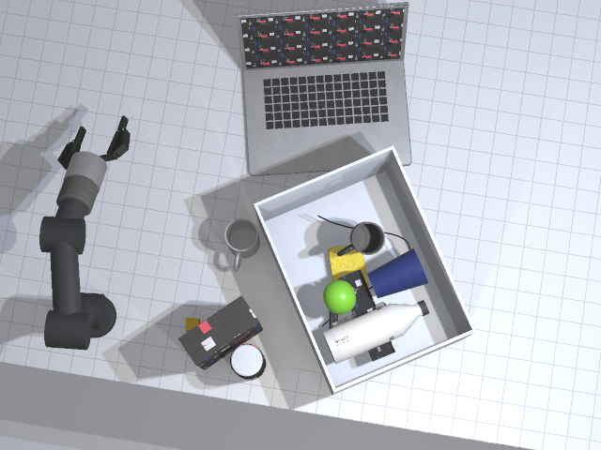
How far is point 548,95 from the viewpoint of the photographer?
2.819m

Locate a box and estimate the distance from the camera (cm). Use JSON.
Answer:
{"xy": [221, 334], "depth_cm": 253.5}

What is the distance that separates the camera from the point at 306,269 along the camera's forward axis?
2.760 meters

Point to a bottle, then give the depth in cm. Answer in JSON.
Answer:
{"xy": [372, 329], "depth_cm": 257.4}

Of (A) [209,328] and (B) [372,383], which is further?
(B) [372,383]

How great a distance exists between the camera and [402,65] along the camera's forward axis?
2.820m

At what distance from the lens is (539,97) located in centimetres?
281.9

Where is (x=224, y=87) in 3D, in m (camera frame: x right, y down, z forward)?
(-0.164, -0.298, 2.827)

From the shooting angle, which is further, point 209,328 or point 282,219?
point 282,219

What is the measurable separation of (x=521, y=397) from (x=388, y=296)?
1.138 feet

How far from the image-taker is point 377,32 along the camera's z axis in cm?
271.2

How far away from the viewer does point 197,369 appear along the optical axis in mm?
2733

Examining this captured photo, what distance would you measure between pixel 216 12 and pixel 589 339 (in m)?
1.067

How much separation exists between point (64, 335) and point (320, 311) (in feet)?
1.887

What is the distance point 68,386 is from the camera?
3399 mm

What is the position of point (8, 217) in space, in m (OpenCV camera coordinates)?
(-0.623, -0.017, 2.787)

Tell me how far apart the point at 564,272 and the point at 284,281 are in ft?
1.952

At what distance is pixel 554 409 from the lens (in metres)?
2.715
